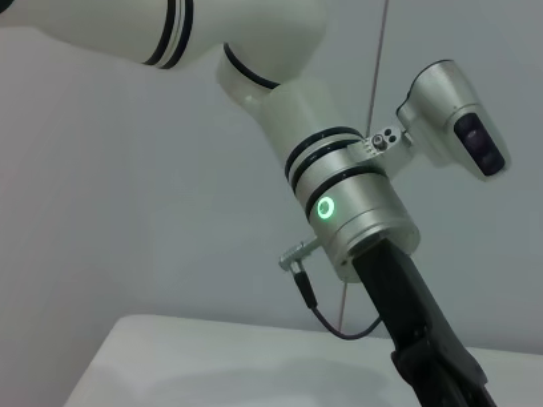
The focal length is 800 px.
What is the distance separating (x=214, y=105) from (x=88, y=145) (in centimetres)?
12.7

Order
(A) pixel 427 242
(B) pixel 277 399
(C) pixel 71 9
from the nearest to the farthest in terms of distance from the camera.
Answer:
1. (C) pixel 71 9
2. (B) pixel 277 399
3. (A) pixel 427 242

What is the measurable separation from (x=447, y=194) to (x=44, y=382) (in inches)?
18.13

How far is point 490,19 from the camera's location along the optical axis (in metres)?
0.765

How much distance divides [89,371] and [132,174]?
209 mm

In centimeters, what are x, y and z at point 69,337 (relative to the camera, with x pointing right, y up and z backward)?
(-20.6, -13.8, -84.5)

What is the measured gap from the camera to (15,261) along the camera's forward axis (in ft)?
2.711

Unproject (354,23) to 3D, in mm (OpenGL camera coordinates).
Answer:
(79, 170, -766)

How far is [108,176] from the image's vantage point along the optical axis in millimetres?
803

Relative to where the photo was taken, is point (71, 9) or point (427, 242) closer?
point (71, 9)

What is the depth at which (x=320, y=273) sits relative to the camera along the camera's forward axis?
830 millimetres

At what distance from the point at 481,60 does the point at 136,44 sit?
0.417m

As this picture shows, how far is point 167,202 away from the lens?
2.657ft

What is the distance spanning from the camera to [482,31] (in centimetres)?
76.8

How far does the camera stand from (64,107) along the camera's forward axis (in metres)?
0.787

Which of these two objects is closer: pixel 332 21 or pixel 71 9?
pixel 71 9

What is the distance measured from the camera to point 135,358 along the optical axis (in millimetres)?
717

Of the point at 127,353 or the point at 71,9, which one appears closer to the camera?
the point at 71,9

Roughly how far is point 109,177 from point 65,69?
0.353 feet

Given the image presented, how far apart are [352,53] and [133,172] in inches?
9.48

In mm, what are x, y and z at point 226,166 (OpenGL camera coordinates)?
(-44, 36, -801)

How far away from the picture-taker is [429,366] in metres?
0.405

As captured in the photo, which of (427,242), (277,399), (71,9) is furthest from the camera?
(427,242)
